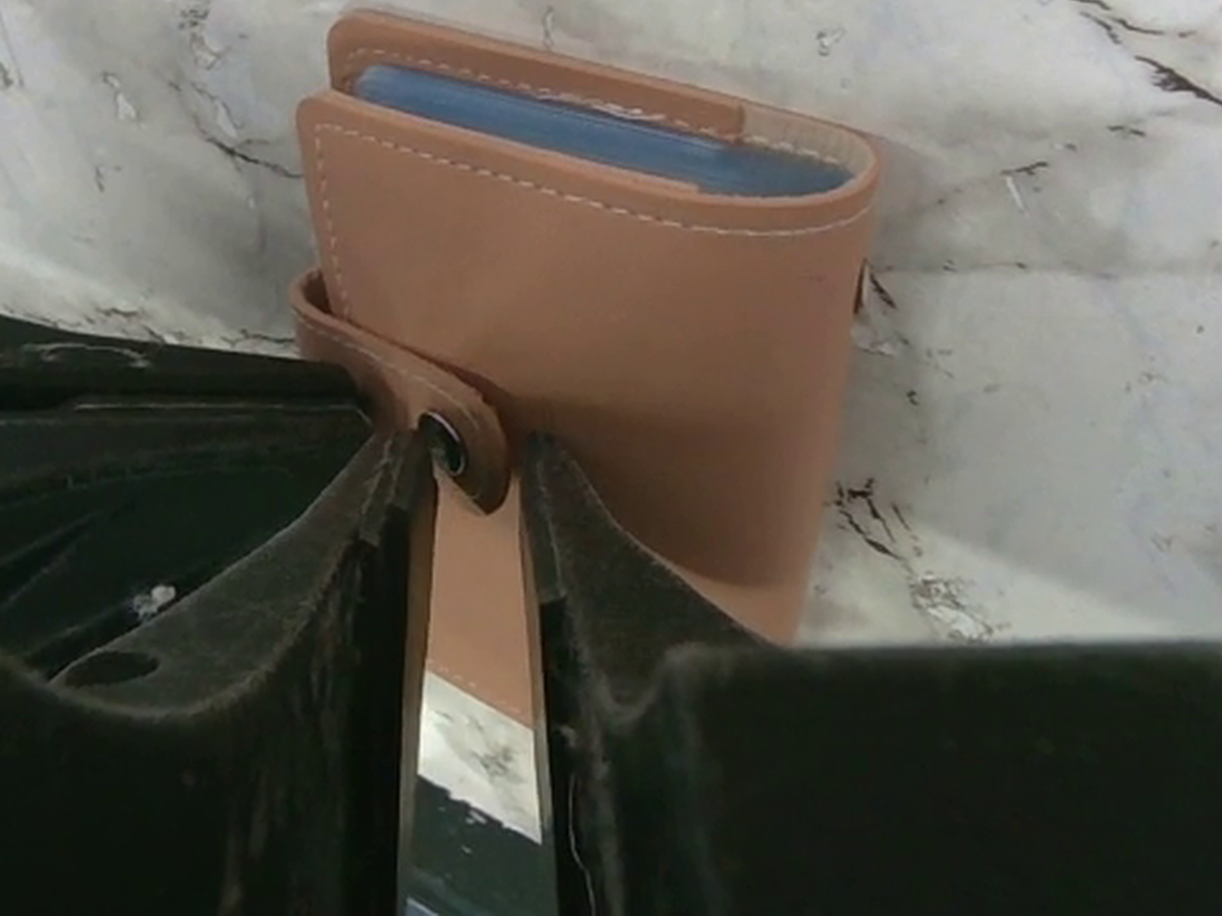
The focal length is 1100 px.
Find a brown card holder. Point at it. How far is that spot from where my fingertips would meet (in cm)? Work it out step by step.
Where the fingertips would meet: pixel (474, 454), depth: about 14.9 cm
Brown card holder: pixel (598, 307), depth: about 12.9 cm
Forward = object depth - fingertip depth = 12.9 - 14.9 = -2.0 cm
Right of the fingertips: about 1.5 cm
Down from the fingertips: about -2.0 cm
Distance = sqrt(forward^2 + right^2 + down^2) = sqrt((-2.0)^2 + 1.5^2 + (-2.0)^2) = 3.2 cm
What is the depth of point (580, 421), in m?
0.140
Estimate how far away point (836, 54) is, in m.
0.120
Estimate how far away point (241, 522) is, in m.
0.150
